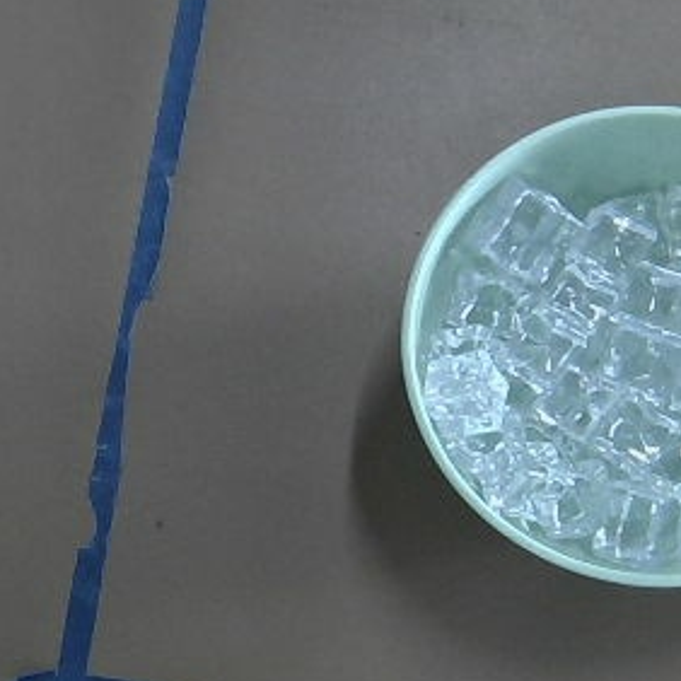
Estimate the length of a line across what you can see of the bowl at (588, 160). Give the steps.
Physical span ≈ 13.8 cm
Edges: (654, 107), (654, 585)
Apparent span = 585 - 107 = 478 px
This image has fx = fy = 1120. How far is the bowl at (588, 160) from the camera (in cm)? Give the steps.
Depth = focal length × physical span / apparent span = 1120 × 13.8 / 478 = 32.3 cm
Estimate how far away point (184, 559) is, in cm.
37.0
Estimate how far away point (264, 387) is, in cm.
37.5
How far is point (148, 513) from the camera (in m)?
0.37
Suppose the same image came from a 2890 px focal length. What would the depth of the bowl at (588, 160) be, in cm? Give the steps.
Depth = focal length × physical span / apparent span = 2890 × 13.8 / 478 = 83.4 cm
